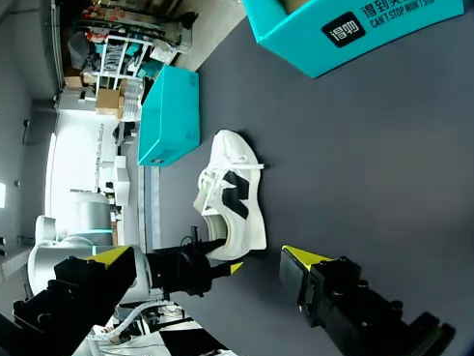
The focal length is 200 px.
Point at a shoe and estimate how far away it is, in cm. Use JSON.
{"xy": [226, 202], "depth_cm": 38.1}
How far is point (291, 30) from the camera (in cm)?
19.7
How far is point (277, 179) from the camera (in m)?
0.38
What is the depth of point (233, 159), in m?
0.41
